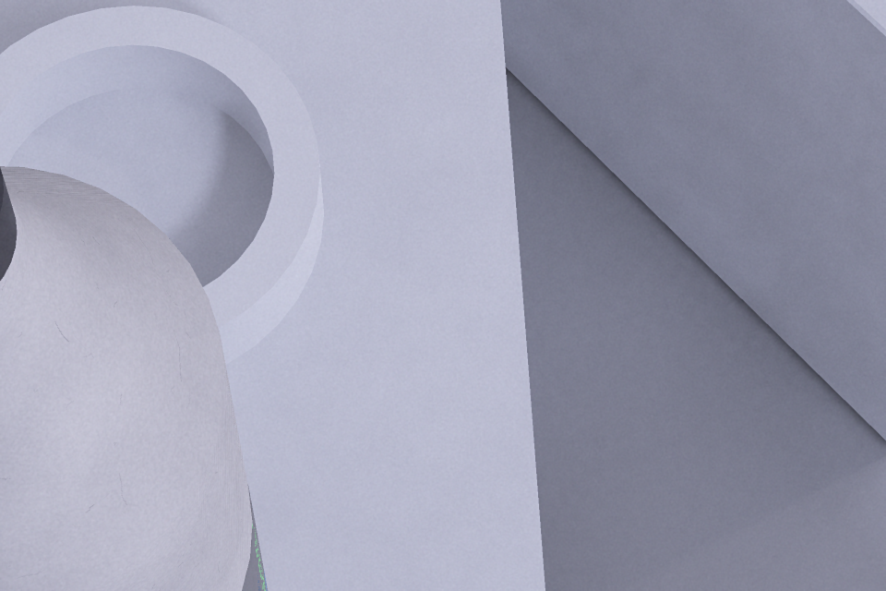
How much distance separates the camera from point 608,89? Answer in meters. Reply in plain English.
I'd estimate 1.050 m.
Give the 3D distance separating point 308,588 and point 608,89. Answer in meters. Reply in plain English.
Roughly 0.303 m.
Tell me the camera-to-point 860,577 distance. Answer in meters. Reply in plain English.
About 1.040 m from the camera.
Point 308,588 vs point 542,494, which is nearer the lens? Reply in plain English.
That would be point 308,588.
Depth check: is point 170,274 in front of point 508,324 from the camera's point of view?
Yes
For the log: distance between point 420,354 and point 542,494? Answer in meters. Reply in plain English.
It's about 0.239 m.
